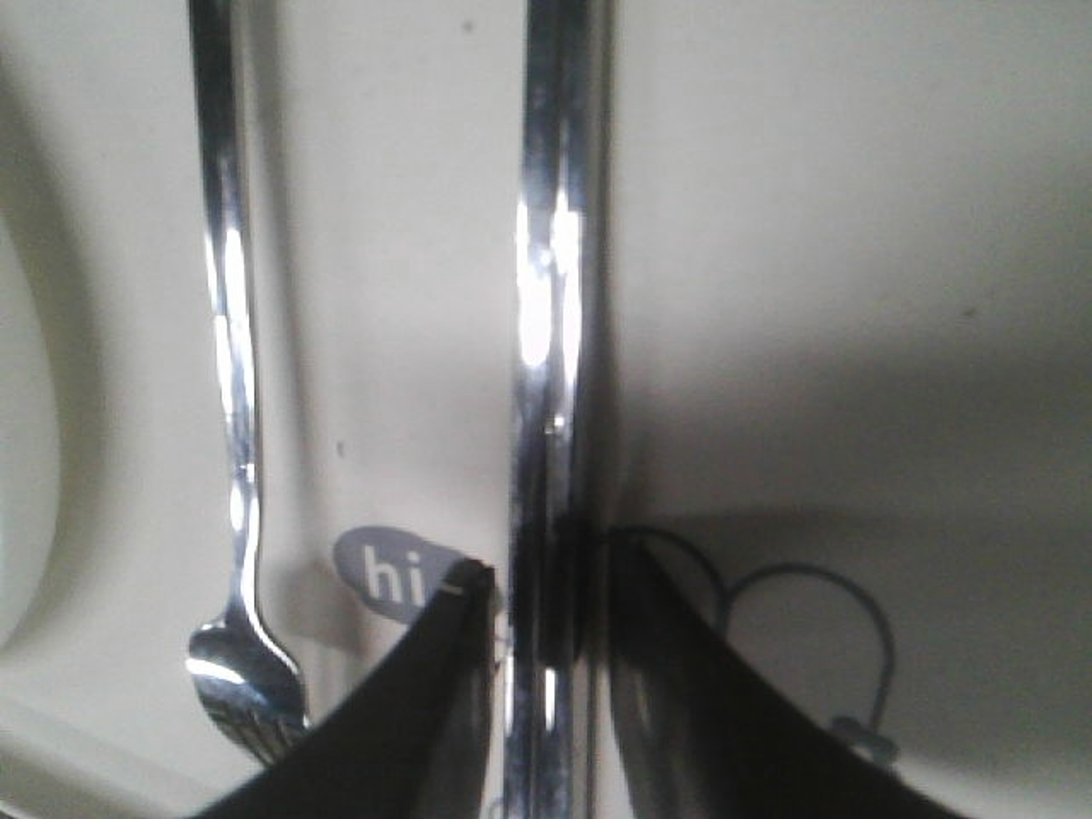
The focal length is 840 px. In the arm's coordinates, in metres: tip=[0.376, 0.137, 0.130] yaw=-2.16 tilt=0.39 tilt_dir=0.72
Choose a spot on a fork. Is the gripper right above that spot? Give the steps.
Fork: at (248, 681)
Going straight down, the gripper lands at: (577, 599)
Offset right in the picture ≈ -0.056 m
Offset up in the picture ≈ -0.021 m
Picture right, in the arm's axes = (cos(yaw), sin(yaw)) = (cos(-2.16), sin(-2.16)) = (-0.556, -0.831)
Picture up, in the arm's axes = (-sin(yaw), cos(yaw)) = (0.831, -0.556)
Move = offset right * picture right + offset up * picture up = -0.056 * (-0.556, -0.831) + (-0.021) * (0.831, -0.556) = (0.014, 0.058) m
Target = tip + move = (0.376, 0.137) + (0.014, 0.058) = (0.390, 0.195) m
Distance to move = sqrt(0.014^2 + 0.058^2) = 0.060 m
Lined up (within 0.02 m)? 0.060 >= 0.02, so no
